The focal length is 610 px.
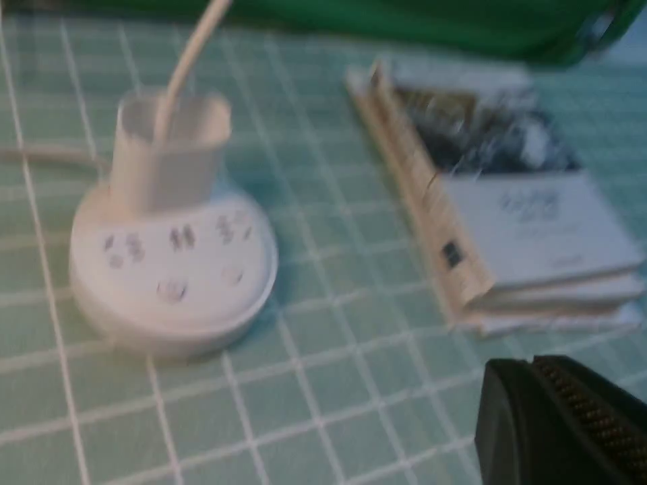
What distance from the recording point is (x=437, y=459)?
37.3cm

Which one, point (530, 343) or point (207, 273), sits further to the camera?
point (530, 343)

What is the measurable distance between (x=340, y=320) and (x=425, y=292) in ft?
0.252

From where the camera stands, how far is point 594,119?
0.658 metres

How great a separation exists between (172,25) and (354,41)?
0.591 feet

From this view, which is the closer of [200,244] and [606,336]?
[200,244]

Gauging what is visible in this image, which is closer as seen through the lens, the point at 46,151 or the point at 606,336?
the point at 46,151

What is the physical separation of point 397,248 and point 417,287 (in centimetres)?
3.3

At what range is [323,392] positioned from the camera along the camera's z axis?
37.3 cm

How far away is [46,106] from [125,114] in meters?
0.118

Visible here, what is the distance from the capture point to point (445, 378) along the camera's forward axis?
0.410 m

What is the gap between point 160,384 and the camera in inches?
13.40

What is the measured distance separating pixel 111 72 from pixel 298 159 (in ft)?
0.504

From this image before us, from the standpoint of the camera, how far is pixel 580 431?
0.093 meters

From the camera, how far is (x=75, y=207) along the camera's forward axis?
38.1cm

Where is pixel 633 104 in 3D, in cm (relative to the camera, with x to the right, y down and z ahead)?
(34.9, -15.5, 70.6)

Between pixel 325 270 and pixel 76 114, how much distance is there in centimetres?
20.4

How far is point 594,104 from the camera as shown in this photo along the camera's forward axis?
26.55 inches

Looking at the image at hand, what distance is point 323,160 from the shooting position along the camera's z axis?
1.578 ft

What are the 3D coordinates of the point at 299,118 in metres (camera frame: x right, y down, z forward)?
(-0.020, -0.101, 0.498)

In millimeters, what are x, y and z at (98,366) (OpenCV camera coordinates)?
(-125, 69, 334)
